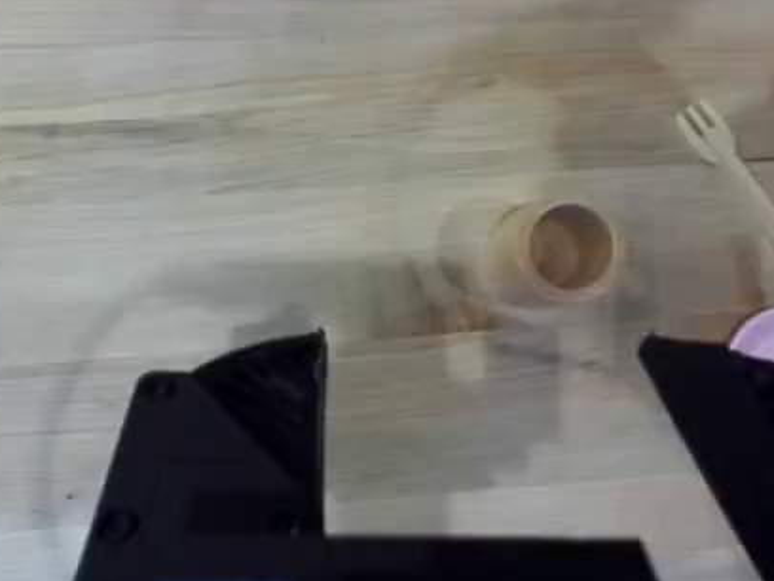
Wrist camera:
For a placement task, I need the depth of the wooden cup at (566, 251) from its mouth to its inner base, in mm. 49
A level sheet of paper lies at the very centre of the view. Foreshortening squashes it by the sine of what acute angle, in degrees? 82
